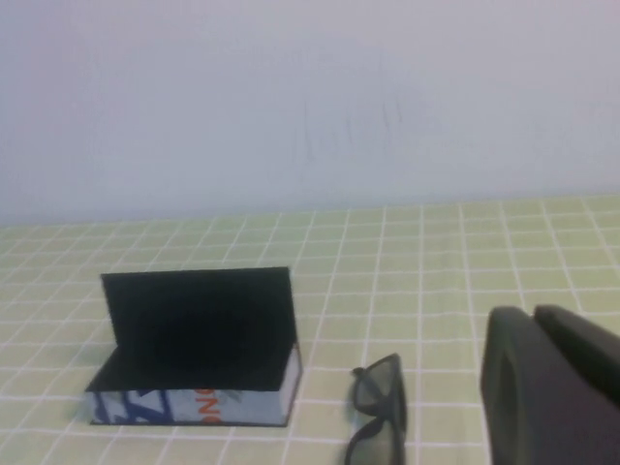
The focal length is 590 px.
The case at <195, 330> — depth? A rough figure will do.
0.49 m
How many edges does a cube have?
A cube has twelve edges.
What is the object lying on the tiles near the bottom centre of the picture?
It is a pair of dark sunglasses.
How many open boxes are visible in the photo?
There is one open box.
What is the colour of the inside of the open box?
Black.
